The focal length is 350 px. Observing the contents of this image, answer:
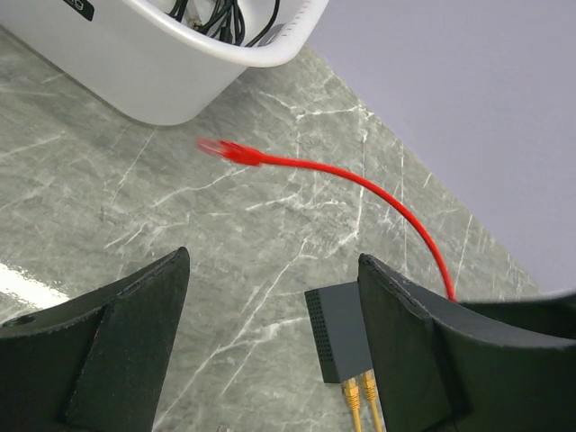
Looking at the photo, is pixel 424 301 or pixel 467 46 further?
pixel 467 46

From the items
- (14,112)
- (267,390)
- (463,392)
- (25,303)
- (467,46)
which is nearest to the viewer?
(463,392)

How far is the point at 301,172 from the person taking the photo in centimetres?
46.5

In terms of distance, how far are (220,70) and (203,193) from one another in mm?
134

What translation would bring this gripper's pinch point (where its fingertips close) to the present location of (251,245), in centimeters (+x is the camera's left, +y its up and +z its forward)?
(3.2, -1.1, 23.0)

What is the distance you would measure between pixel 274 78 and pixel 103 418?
478 millimetres

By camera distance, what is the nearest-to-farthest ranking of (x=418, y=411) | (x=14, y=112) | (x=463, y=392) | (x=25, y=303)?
(x=463, y=392)
(x=418, y=411)
(x=25, y=303)
(x=14, y=112)

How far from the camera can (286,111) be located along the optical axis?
48.6cm

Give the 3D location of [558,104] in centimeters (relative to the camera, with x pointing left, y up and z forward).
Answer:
(-41.9, 17.5, 53.7)

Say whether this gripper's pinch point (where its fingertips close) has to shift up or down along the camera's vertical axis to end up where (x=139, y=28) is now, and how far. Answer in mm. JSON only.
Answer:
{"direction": "up", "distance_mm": 145}

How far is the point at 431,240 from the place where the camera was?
2.020ft

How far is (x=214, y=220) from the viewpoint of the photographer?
361 millimetres

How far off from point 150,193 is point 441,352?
1.007 ft

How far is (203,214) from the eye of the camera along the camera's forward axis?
35.5 centimetres

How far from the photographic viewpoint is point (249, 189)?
15.82 inches

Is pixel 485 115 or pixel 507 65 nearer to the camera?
pixel 507 65

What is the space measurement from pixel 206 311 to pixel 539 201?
68.6 centimetres

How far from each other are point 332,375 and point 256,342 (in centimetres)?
9.3

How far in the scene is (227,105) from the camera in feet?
1.384

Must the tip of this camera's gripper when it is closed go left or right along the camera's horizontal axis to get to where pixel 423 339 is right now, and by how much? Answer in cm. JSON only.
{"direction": "right", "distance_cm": 3.7}

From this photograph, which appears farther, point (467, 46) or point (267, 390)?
point (467, 46)

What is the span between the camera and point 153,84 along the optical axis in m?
0.286

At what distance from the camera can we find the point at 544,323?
0.768 feet

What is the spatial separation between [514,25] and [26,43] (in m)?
0.571

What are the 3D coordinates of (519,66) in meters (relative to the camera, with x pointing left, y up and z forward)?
(-0.342, 0.223, 0.511)

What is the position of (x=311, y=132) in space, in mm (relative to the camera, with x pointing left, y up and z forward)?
(-36, 123, 506)

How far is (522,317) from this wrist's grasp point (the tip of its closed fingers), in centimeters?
20.5
